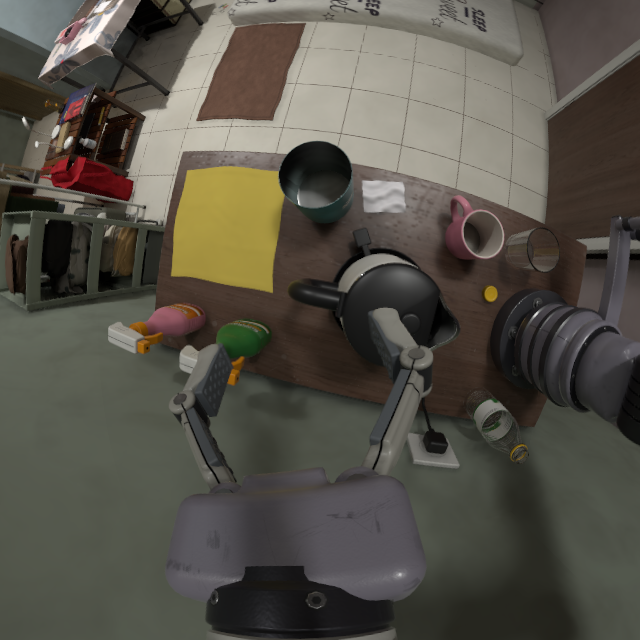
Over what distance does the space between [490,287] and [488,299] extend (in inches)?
0.92

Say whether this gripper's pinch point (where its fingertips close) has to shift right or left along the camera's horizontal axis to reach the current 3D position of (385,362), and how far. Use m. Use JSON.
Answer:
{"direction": "right", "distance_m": 0.037}

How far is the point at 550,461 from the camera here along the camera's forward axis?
0.392m

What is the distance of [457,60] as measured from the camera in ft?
3.236

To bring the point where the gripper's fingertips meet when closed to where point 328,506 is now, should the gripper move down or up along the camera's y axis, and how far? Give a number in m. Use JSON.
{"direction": "down", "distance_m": 0.023}

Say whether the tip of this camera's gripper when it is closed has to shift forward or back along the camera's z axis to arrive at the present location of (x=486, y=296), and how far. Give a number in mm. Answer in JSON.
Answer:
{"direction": "forward", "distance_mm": 345}

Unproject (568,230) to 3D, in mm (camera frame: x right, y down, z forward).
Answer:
(1144, -412, 902)

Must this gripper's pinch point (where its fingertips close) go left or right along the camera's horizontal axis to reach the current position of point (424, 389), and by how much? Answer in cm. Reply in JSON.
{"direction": "right", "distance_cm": 4.8}

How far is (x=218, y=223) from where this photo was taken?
0.526m

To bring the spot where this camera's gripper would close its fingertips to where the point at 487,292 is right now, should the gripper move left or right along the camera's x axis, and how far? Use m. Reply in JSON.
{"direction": "right", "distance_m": 0.329}

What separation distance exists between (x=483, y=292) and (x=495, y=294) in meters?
0.025

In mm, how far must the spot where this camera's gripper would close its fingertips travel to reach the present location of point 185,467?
273

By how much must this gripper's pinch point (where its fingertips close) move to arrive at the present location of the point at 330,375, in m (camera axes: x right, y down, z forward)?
(0.031, 0.096, 0.424)

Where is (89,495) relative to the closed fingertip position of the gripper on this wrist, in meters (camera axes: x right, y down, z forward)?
(-0.230, 0.169, 0.056)

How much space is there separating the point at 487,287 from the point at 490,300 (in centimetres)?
2.6

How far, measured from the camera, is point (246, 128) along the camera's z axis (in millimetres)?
1223

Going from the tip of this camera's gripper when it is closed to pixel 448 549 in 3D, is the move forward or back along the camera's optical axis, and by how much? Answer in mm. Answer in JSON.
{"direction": "forward", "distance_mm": 91}

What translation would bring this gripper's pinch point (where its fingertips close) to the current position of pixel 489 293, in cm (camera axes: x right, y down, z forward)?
(33.3, -6.4, 34.3)

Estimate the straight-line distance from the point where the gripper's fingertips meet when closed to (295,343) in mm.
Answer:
425

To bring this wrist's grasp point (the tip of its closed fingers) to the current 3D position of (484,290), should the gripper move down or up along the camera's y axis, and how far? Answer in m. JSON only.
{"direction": "up", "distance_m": 0.070}
